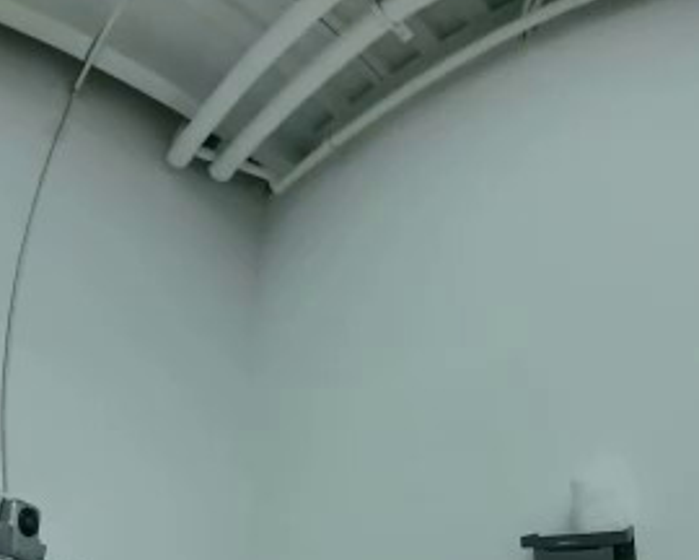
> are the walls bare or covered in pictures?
the walls are bare, with no pictures on them.
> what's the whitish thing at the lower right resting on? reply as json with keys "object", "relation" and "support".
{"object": "whitish thing", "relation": "on", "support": "dark flat-topped object"}
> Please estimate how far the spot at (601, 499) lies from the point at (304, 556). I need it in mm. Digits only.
838
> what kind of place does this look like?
it looks like the upper corner of an indoor room with plain walls and exposed pipes along the ceiling.
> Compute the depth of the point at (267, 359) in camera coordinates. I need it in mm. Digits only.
1433
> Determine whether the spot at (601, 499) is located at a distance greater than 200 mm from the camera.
yes
